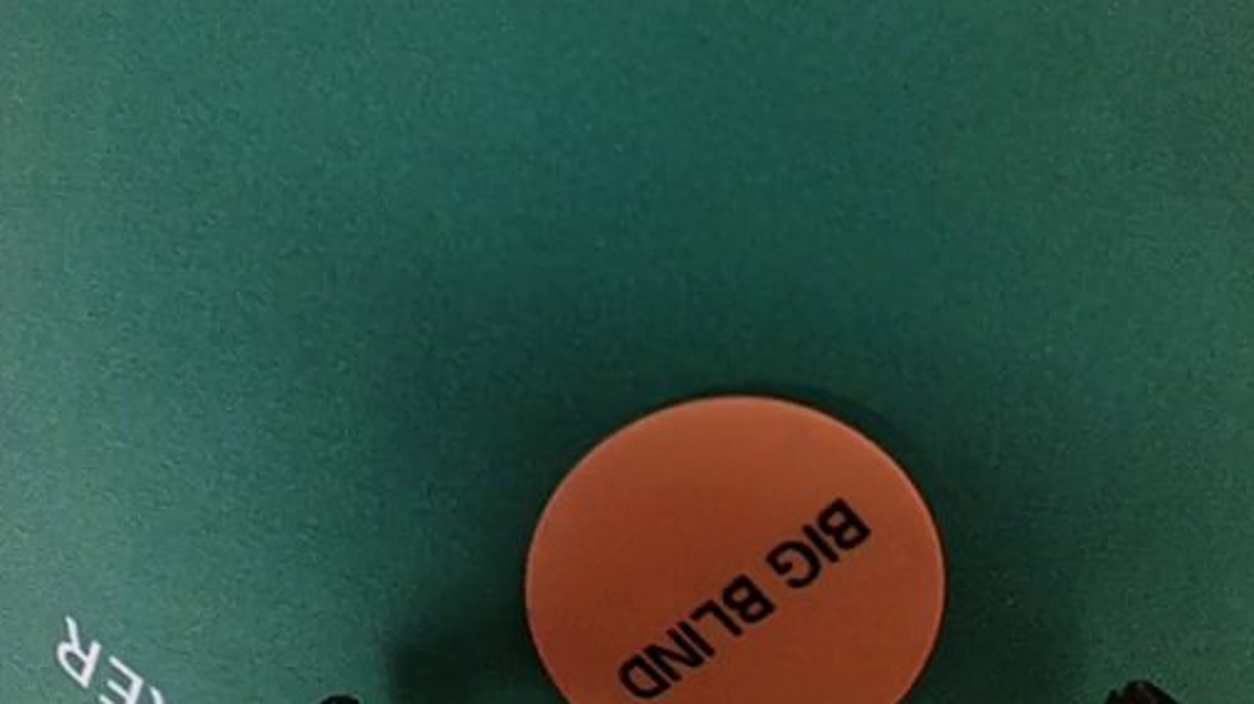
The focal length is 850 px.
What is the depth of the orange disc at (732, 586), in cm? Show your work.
True size ≈ 4.9 cm
Edges: (527, 586), (944, 586)
Size in the image = 944 − 527 = 417 px
Distance = focal length × true size ÷ size in the image = 850 × 4.9 ÷ 417 = 10.0 cm
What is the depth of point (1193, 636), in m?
0.101
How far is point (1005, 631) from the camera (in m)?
0.099
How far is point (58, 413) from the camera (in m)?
0.093
